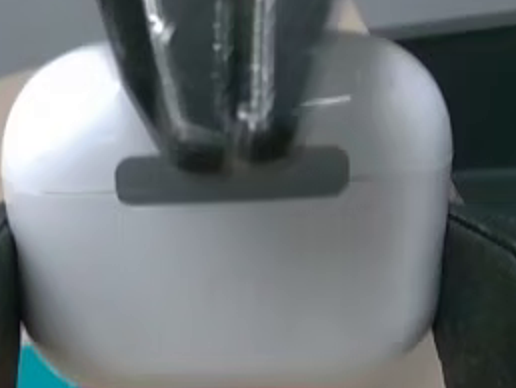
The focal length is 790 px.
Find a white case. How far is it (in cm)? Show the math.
Pixel: (211, 297)
Edges: (11, 227), (444, 206)
Apparent span = sqrt((444 - 11)^2 + (227 - 206)^2) = 434 px
True span ≈ 4.8 cm
Distance = focal length * true span / apparent span = 790 * 4.8 / 434 = 8.7 cm
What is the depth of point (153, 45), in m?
0.062
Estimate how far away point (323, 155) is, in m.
0.084
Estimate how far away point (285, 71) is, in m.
0.059
